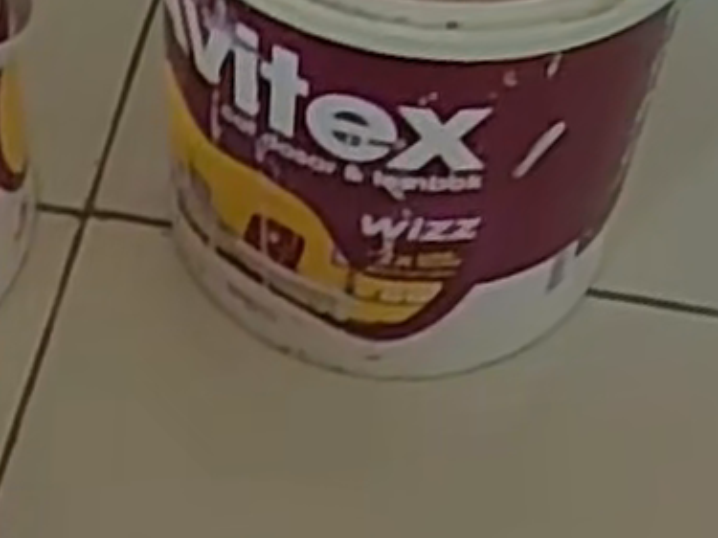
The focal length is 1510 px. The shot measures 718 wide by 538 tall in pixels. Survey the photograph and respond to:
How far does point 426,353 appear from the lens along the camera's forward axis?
0.548 meters

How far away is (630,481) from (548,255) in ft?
0.561

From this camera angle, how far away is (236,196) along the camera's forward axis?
0.510m

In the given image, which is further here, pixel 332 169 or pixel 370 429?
pixel 370 429

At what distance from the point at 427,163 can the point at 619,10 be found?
0.251 feet

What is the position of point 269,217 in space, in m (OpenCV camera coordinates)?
(-0.030, -0.018, 0.508)

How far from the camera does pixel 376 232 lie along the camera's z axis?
0.493 m

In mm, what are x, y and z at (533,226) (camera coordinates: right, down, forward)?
(58, -14, 509)

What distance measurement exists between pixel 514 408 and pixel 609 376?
1.84 inches

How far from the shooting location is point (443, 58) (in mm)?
420

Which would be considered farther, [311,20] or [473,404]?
[473,404]

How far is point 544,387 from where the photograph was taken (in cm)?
67.8

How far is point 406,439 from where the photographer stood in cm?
69.9

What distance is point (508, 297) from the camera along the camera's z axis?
0.540 m

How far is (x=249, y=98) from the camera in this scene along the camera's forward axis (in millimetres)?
467

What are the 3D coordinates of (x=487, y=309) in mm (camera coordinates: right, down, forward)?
(45, 14, 538)

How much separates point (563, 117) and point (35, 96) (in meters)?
0.276

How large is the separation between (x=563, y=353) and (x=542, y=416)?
30 mm

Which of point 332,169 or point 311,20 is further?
point 332,169

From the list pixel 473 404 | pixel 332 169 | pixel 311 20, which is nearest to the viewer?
pixel 311 20

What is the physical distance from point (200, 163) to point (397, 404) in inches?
8.59

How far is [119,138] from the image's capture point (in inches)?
24.47

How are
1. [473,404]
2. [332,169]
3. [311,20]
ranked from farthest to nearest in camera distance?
[473,404] > [332,169] > [311,20]
